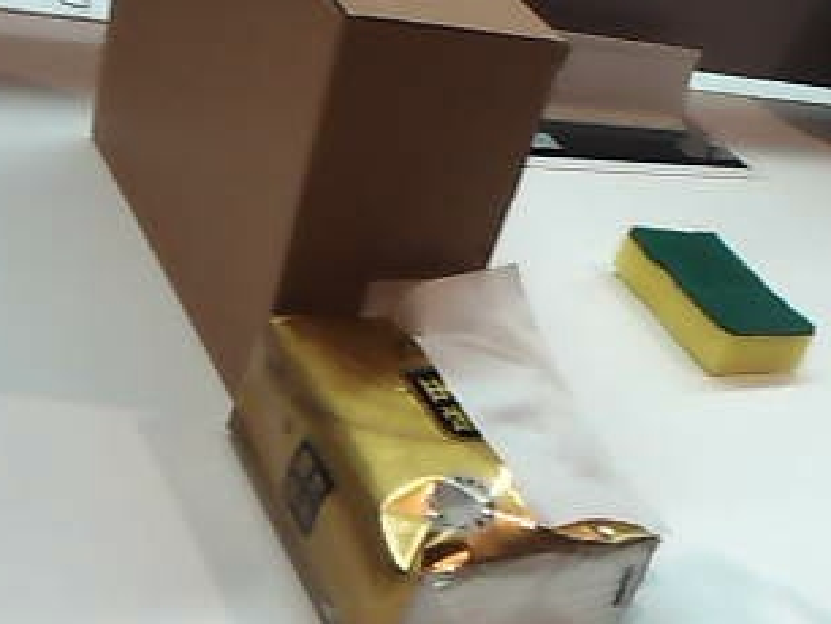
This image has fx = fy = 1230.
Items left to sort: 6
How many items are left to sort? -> There are 6 items left to sort.
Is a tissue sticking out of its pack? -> Yes, a white tissue is sticking out of the pack.
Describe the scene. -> A plain brown box stands on a white surface, with a shiny gold pack of white tissues in front of it. A green and yellow sponge lies to the right. Behind them are a dark, flat item and what looks like part of a screen.
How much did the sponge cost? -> Can't tell from the photo.
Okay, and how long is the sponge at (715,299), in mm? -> 120 millimeters
